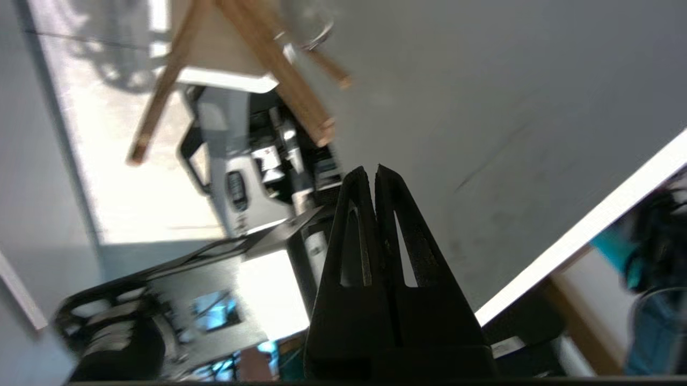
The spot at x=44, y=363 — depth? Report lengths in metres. 0.645 m
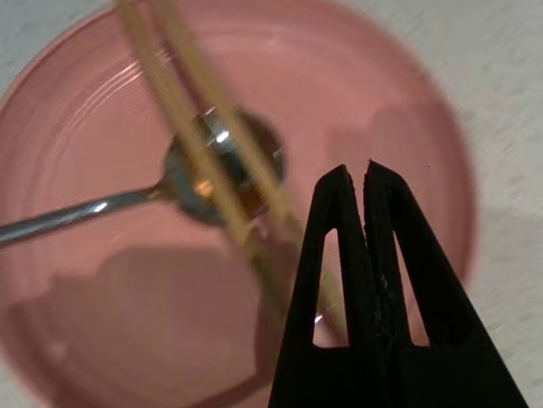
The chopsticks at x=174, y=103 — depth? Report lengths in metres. 0.233 m
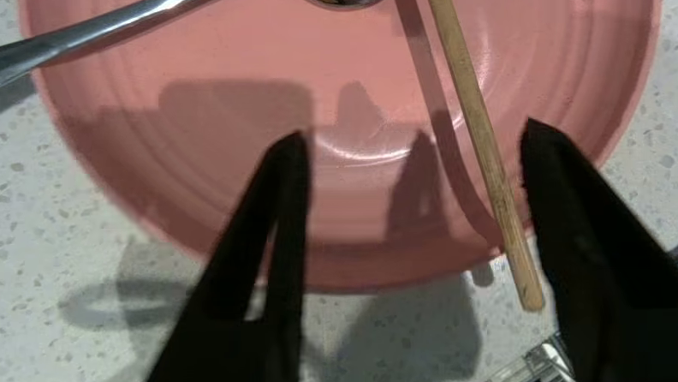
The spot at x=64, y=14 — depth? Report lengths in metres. 0.181 m
